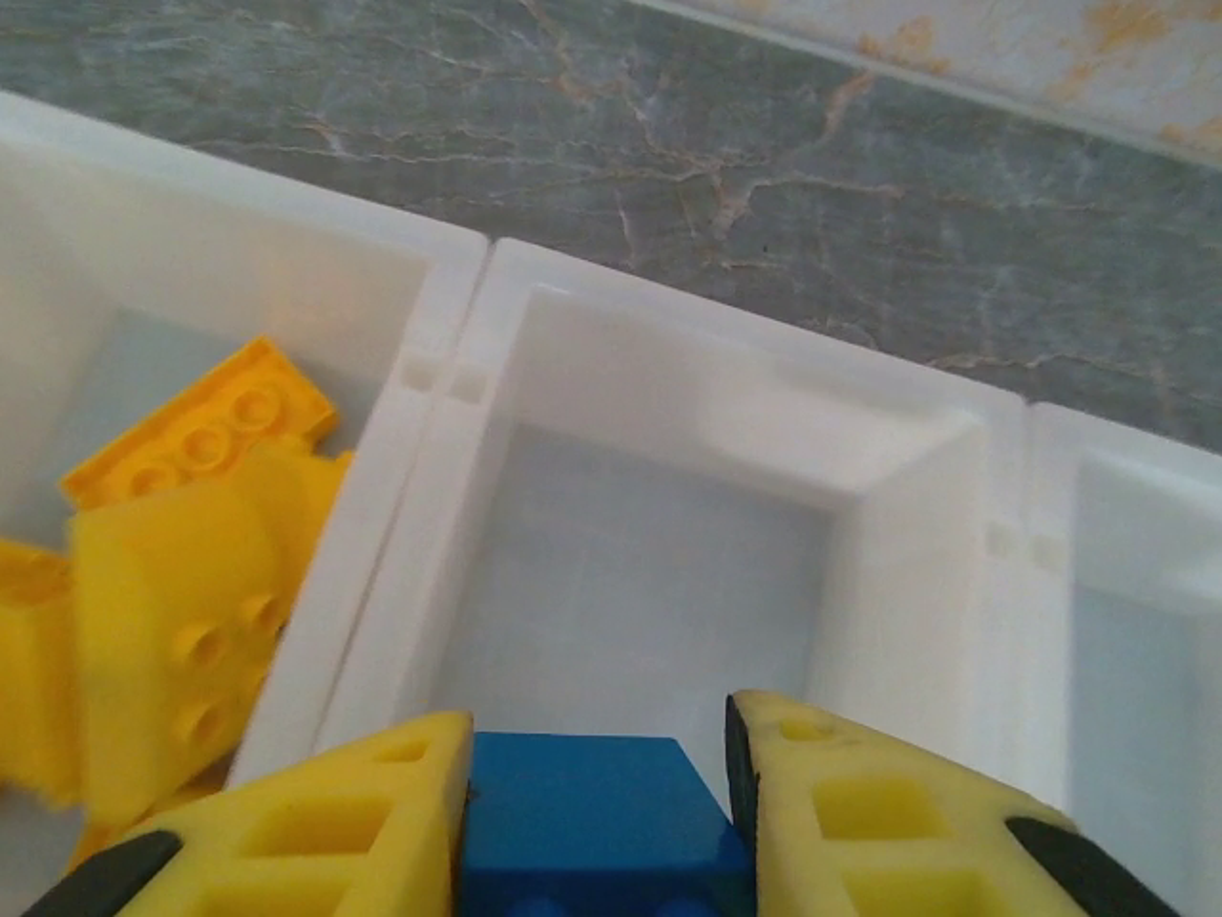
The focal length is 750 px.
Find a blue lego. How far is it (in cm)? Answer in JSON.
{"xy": [587, 826], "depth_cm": 7.5}
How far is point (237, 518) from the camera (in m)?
0.15
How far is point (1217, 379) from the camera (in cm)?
27.3
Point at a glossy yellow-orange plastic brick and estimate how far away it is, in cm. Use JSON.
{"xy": [41, 759], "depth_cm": 14.7}
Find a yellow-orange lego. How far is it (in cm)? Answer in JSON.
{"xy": [188, 572], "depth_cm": 14.1}
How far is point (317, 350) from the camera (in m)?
0.21
